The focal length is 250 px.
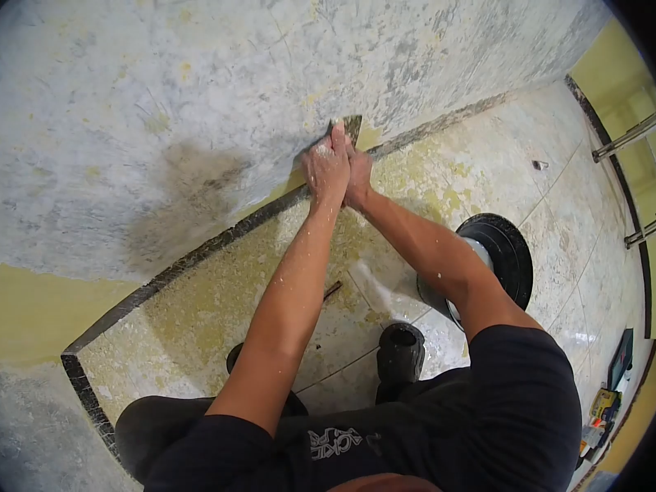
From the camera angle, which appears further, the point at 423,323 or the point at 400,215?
the point at 423,323

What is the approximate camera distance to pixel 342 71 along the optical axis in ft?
0.877

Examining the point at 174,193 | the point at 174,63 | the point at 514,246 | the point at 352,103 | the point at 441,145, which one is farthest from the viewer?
the point at 441,145

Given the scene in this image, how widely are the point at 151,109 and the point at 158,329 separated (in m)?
0.648

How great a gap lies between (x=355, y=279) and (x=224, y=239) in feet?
1.104

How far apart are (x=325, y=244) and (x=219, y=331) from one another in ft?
1.394

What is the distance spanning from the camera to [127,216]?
0.894 ft

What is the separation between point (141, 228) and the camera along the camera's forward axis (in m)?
0.318

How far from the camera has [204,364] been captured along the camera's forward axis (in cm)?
57.8

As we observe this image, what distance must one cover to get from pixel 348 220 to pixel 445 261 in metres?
0.354

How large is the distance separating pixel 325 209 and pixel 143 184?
0.258m

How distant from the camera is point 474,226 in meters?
0.478

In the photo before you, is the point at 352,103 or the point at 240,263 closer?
the point at 352,103

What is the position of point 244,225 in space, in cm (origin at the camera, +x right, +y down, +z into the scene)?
(-19.7, -4.9, 57.1)

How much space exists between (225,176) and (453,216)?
1.949 ft

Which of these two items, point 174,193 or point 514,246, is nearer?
point 174,193

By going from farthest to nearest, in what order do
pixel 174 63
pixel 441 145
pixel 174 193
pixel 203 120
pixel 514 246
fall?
pixel 441 145, pixel 514 246, pixel 174 193, pixel 203 120, pixel 174 63

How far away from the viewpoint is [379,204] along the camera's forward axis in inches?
15.37

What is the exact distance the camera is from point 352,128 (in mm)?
401

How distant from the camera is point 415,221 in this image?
35.4cm

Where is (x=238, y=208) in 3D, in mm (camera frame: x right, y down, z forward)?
(-177, -76, 474)

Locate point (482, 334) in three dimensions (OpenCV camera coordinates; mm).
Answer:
(164, 91, 215)

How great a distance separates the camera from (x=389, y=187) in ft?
2.156
